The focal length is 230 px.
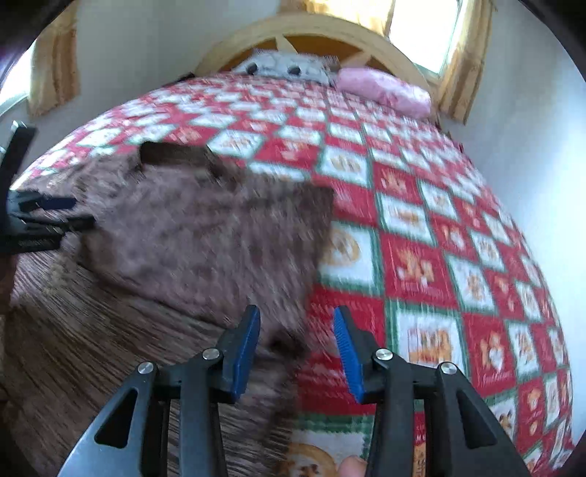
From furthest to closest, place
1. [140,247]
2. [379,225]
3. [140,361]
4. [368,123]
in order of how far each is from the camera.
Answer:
[368,123] → [379,225] → [140,247] → [140,361]

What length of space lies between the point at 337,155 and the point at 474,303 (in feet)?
1.006

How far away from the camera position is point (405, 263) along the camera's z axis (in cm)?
21.6

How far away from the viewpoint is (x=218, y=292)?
153 millimetres

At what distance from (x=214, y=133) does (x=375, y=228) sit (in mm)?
323

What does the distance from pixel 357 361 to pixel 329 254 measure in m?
0.139

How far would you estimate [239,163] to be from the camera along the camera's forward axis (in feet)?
0.982

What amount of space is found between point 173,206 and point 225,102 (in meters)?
0.524

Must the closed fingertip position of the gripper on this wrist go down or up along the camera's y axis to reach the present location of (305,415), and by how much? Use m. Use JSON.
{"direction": "down", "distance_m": 0.061}

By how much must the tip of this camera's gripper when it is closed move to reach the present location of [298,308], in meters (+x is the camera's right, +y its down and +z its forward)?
(0.001, 0.000, 0.018)

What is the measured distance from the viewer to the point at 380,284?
19.0cm

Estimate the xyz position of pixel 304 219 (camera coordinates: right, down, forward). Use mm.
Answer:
(9, -31, 209)

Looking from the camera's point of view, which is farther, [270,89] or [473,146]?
[473,146]

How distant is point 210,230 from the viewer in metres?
0.191

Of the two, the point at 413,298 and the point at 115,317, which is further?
the point at 413,298

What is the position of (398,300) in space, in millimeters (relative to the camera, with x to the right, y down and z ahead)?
(91, 42, 180)

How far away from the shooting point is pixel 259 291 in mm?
156

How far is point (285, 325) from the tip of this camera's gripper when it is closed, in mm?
12

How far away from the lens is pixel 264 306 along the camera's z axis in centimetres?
14.7

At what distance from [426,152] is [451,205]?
29.8 centimetres

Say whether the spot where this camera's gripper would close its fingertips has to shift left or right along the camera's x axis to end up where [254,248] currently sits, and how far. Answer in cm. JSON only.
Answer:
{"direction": "left", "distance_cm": 3.4}

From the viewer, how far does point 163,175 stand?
247 mm

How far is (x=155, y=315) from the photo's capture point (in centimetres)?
13.4

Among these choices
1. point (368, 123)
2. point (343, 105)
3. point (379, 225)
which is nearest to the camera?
point (379, 225)

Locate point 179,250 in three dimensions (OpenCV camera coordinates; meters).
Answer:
(-0.099, -0.002, 0.174)

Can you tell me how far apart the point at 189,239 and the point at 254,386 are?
0.133 meters

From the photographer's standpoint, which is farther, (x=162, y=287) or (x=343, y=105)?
(x=343, y=105)
